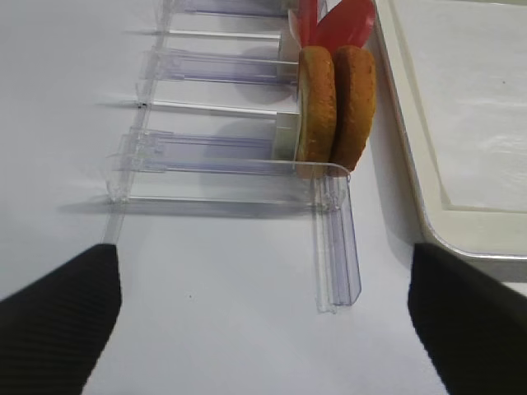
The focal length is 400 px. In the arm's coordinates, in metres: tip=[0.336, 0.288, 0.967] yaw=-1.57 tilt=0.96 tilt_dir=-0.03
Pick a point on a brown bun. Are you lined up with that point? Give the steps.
Brown bun: pixel (356, 84)
Going straight down, the gripper lands at: (252, 365)
Error right in the image ≈ 0.062 m
Error up in the image ≈ 0.151 m
Image right, in the arm's axes = (cos(yaw), sin(yaw)) = (cos(-1.57), sin(-1.57)) = (0.001, -1.000)
Image up, in the arm's axes = (-sin(yaw), cos(yaw)) = (1.000, 0.001)
Move = error right × image right + error up × image up = 0.062 × (0.001, -1.000) + 0.151 × (1.000, 0.001) = (0.151, -0.062) m
New position = tip + move = (0.336, 0.288) + (0.151, -0.062) = (0.487, 0.226) m
Distance to move = √(0.151² + (-0.062)²) = 0.163 m
Lined up (within 0.02 m)? 0.163 ≥ 0.02, so no
